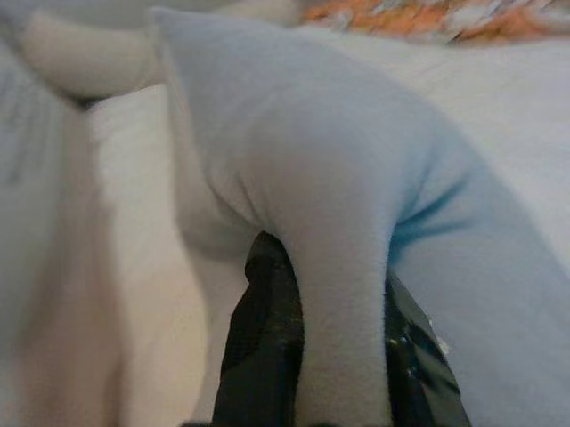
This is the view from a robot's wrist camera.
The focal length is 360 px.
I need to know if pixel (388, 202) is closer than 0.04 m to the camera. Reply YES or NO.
NO
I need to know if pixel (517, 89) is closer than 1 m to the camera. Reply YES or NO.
YES
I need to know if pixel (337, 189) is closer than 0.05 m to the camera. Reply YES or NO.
NO
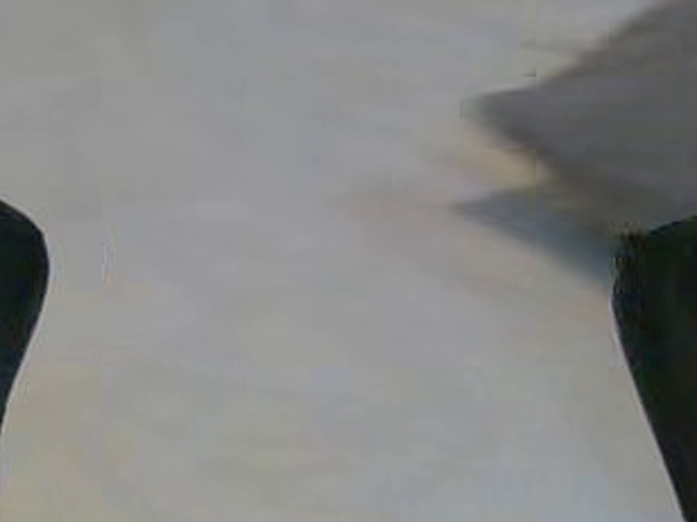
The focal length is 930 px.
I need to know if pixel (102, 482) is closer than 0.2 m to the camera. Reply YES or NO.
NO
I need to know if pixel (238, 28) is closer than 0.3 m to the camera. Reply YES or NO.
NO
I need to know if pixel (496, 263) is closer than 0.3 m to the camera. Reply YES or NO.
NO
